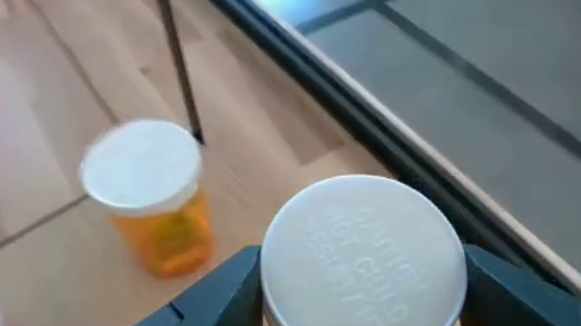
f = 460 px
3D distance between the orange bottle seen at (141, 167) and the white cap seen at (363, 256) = 12.4 cm
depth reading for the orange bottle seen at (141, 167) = 18.2 cm
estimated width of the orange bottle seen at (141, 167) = 4.4 cm
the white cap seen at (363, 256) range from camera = 9.2 cm
